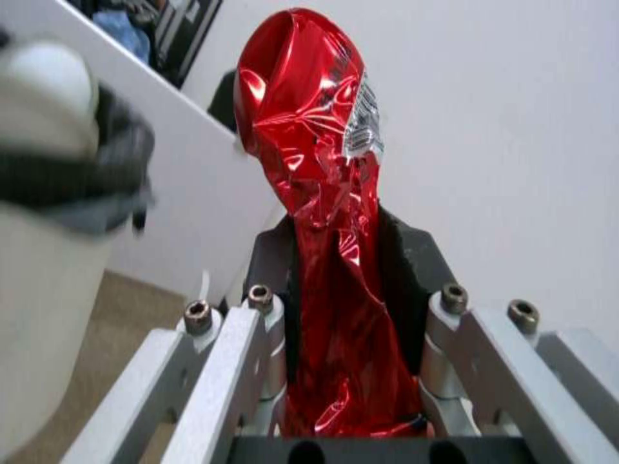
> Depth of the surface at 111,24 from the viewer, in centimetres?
148.8cm
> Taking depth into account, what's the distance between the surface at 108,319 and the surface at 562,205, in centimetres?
89.7cm
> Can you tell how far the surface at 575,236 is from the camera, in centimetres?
39.6cm
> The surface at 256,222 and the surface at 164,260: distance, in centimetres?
27.8cm
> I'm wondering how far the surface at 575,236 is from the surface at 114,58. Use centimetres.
74.1cm
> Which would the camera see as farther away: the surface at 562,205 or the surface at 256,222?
the surface at 256,222
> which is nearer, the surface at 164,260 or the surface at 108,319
the surface at 108,319
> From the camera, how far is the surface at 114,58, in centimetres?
55.4cm
